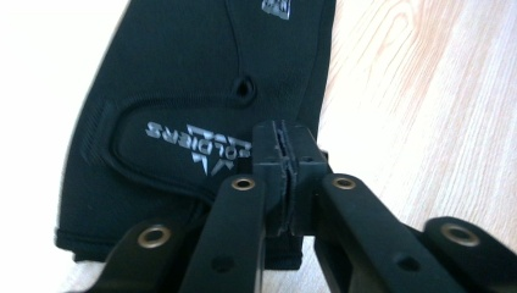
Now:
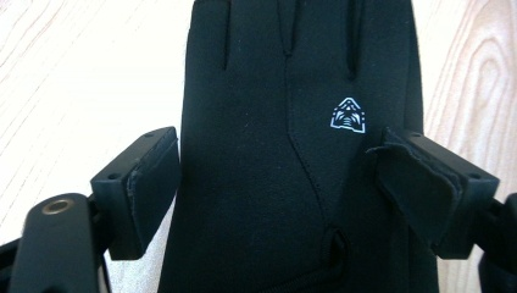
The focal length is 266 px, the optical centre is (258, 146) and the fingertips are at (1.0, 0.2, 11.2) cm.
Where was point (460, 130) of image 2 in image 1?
[367, 56]
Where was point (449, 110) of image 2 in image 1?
[362, 42]
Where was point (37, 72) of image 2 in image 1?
out of view
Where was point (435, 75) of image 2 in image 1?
[357, 16]
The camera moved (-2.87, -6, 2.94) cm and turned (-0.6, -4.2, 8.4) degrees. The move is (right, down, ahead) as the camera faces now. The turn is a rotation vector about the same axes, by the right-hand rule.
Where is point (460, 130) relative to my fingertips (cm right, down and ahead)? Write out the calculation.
In image 1: (367, 56)
Lens distortion: small
Without the rotation = (367, 56) rotated by (0.6, 4.2, -8.4) degrees = (376, 33)
Disparity in y = 33 − 130 = -97 px
Pixels from centre = 33 − 146 = -113 px
Depth = (focal length × move down − pixels from centre × move ahead) / disparity = (266 × (-6) − (-113) × 2.94) / (-97) = (-1596 − (-332.22)) / (-97) = -1263.78 / (-97) = 13.0 cm
Right of the camera ≈ 10.0 cm
Down from the camera ≈ -0.8 cm
Offset = (right, down, depth) − fingertips = (10.0, -0.8, 13.0) − (1.0, 0.2, 11.2) = (9.0, -1.0, 1.8) cm
Is that point where the fingertips would close? no
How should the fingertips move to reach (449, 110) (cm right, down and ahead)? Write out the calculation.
In image 1: (362, 42)
Lens distortion: small
Without the rotation = (362, 42) rotated by (0.6, 4.2, -8.4) degrees = (368, 20)
Disparity in y = 20 − 110 = -90 px
Pixels from centre = 20 − 146 = -126 px
Depth = (focal length × move down − pixels from centre × move ahead) / disparity = (266 × (-6) − (-126) × 2.94) / (-90) = (-1596 − (-370.44)) / (-90) = -1225.56 / (-90) = 13.6 cm
Right of the camera = (x − centre x) × depth / focal length = (449 − 258) × 13.6 / 266 = 9.8 cm
Down from the camera = (y − centre y) × depth / focal length = (110 − 146) × 13.6 / 266 = -1.8 cm
Offset = (right, down, depth) − fingertips = (9.8, -1.8, 13.6) − (1.0, 0.2, 11.2) = (8.8, -2.0, 2.4) cm
Is that point where the fingertips would close? no
